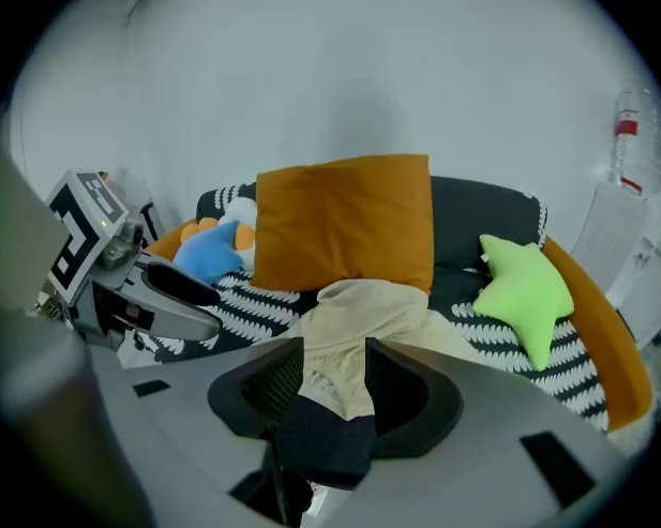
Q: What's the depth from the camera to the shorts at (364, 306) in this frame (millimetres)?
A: About 339 mm
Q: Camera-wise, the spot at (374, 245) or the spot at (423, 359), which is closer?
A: The spot at (423, 359)
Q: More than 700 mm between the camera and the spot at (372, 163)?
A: No
